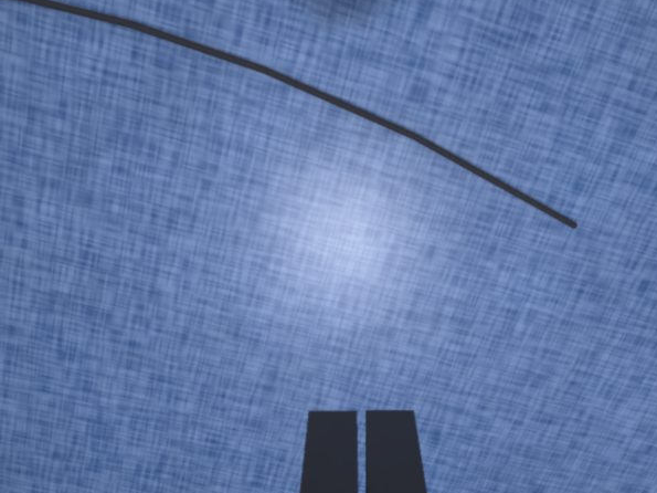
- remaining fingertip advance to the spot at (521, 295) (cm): 21.1
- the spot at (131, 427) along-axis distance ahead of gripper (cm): 20.7
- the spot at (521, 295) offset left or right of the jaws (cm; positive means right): +9.7
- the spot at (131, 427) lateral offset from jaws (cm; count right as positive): -14.0
